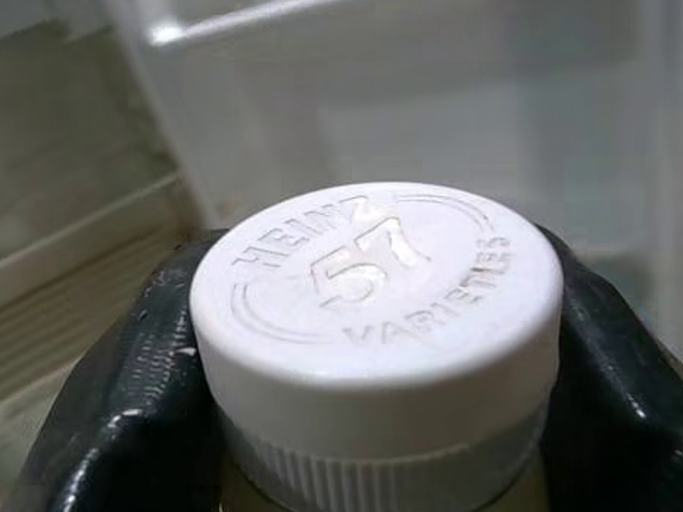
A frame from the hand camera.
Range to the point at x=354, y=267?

6.6 cm

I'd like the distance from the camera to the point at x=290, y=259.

6.9 cm

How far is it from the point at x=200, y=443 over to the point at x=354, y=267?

2.5 cm

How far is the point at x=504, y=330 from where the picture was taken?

5.7 cm

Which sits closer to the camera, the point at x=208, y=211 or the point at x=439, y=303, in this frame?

the point at x=439, y=303

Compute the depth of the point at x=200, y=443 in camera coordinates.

6.5 cm

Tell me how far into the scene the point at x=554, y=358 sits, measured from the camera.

6.1 cm

